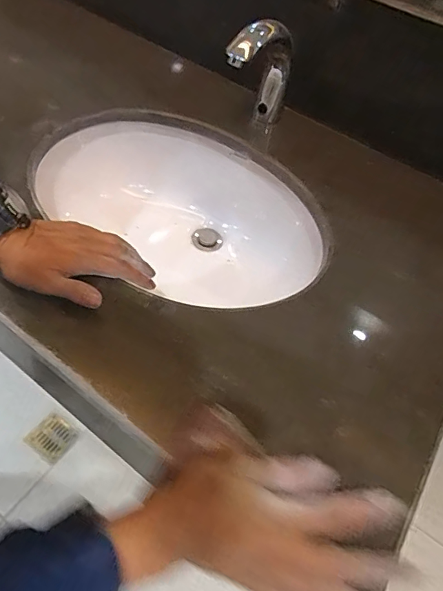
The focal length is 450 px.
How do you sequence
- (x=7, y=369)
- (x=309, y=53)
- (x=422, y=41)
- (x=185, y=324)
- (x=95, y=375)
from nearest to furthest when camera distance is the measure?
(x=95, y=375), (x=185, y=324), (x=422, y=41), (x=309, y=53), (x=7, y=369)

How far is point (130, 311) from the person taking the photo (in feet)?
1.602

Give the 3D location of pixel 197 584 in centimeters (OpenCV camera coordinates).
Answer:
(-5.8, 64.5, 106.5)

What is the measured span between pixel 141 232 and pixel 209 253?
0.418 feet

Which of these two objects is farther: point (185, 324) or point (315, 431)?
point (185, 324)

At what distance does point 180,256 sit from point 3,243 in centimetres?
38.7

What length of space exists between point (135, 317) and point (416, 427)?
0.984ft

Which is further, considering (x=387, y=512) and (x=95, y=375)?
(x=95, y=375)

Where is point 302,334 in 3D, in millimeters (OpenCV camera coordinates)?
(87, 41, 511)

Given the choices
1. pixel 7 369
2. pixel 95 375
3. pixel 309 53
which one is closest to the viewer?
pixel 95 375

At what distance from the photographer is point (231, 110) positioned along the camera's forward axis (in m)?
0.772

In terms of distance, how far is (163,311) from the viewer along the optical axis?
493 mm

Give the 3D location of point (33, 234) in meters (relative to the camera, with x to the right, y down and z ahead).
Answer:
(-0.200, -0.066, 0.467)

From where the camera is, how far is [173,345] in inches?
18.66

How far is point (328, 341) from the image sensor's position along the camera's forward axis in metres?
0.512

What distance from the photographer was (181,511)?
13.93 inches

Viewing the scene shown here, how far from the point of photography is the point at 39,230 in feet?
1.569

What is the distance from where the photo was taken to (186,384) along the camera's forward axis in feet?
1.471

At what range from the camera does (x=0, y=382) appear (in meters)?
1.267

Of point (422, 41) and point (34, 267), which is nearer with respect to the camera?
point (34, 267)

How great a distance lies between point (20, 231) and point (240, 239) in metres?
0.435

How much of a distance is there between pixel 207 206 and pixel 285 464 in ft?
1.863

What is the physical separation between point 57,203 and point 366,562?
65.3 cm
